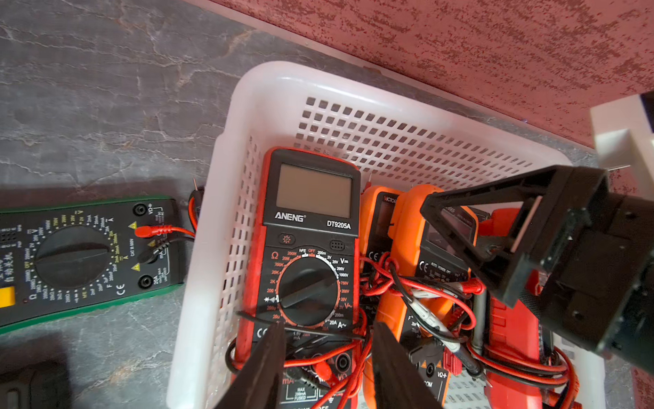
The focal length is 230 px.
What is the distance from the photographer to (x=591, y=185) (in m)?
0.100

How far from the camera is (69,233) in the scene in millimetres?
179

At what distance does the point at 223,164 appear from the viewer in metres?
0.151

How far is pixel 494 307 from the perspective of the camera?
0.635 ft

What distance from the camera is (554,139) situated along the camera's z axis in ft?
1.347

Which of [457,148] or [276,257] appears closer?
[276,257]

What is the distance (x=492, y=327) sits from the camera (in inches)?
7.65

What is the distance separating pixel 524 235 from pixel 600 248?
29mm

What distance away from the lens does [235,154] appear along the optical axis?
155 mm

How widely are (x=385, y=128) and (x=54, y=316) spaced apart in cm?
29.4

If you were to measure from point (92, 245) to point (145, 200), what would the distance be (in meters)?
0.046

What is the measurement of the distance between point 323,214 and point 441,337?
128 millimetres

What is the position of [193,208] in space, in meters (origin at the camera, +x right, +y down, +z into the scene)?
(-0.121, 0.004, 0.213)

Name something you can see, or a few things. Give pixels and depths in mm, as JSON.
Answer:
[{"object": "green multimeter", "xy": [86, 255], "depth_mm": 180}, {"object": "red multimeter", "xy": [309, 248], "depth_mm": 182}, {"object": "grey counter", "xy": [104, 103], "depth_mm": 221}, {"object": "white basket", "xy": [249, 114], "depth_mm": 163}]

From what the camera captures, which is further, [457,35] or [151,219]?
[457,35]

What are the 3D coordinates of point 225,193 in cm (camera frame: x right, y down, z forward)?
(-6.5, -0.7, 15.0)

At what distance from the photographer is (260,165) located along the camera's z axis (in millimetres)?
196

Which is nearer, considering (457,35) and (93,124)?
(93,124)
